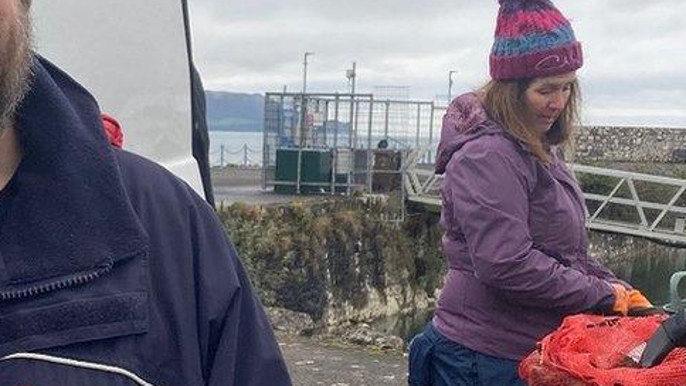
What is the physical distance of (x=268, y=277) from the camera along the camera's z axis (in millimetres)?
17022

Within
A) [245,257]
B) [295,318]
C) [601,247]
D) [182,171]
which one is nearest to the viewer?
[182,171]

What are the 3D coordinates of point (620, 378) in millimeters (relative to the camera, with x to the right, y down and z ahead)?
(742, 497, 3092)

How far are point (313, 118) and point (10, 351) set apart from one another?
2309 centimetres

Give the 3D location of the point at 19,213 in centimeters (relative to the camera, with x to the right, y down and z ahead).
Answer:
(-47, 3, 157)

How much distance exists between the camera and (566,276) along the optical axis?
3.51 meters

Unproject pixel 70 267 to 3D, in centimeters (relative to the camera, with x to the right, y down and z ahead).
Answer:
(-38, 10, 151)

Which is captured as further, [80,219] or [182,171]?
[182,171]

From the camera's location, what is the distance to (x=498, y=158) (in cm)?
353

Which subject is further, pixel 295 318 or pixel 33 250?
pixel 295 318

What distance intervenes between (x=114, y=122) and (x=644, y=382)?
62.1 inches

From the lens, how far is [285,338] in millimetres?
10681

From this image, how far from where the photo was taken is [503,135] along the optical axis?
3.60m

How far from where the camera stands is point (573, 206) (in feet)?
12.2

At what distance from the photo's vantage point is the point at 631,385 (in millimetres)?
3073

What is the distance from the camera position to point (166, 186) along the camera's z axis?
1739mm

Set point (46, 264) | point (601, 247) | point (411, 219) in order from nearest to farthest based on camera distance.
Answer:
point (46, 264), point (411, 219), point (601, 247)

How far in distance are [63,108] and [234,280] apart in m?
0.38

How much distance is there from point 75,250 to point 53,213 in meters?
0.07

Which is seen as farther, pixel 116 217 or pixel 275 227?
pixel 275 227

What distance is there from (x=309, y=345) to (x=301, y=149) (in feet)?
45.0

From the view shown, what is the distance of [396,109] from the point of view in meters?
25.9

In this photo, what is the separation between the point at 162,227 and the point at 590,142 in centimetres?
3537
